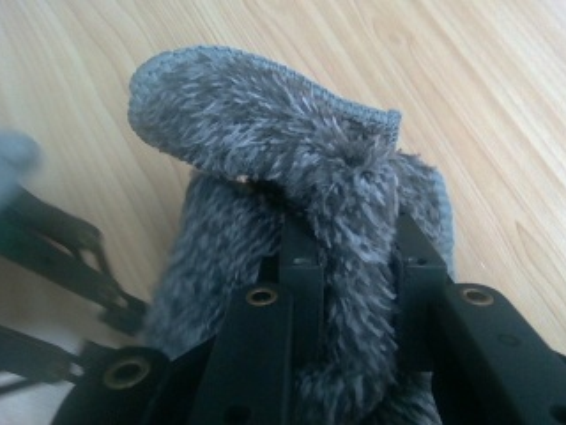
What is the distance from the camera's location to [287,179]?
9.4cm

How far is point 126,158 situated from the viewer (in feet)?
0.793

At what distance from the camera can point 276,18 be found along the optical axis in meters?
0.281

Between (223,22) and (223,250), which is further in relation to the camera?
(223,22)

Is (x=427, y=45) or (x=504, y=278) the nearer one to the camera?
(x=504, y=278)

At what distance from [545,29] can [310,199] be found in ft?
1.022

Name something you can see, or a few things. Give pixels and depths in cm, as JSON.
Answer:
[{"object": "grey fuzzy cloth", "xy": [290, 167], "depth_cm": 9.3}]

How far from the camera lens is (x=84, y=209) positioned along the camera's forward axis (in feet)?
0.758

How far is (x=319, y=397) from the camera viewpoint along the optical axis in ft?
0.256

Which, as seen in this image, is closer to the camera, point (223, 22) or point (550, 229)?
point (550, 229)

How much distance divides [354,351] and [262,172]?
47mm

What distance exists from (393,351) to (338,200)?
34 mm

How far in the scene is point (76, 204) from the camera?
23.2 cm

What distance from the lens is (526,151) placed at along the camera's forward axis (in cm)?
25.0

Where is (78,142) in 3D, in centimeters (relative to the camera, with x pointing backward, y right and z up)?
(-24.5, -12.5, 4.3)

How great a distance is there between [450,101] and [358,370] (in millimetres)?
237

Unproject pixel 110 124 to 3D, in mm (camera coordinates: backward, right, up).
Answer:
(-249, -108, 55)

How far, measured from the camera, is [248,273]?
0.321 ft
